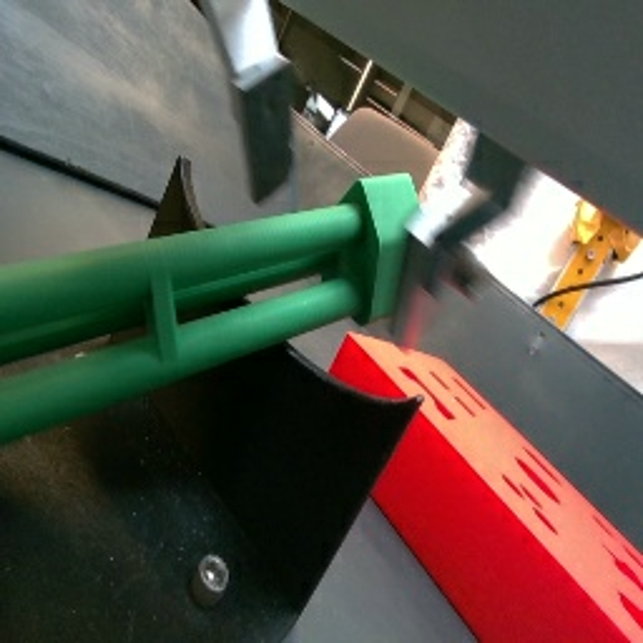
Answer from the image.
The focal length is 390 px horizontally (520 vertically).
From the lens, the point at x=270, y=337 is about 127 millimeters away.
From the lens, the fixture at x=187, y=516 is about 129 millimeters away.
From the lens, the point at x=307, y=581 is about 128 millimeters away.
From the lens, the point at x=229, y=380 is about 143 millimeters away.
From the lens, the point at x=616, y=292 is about 533 millimeters away.
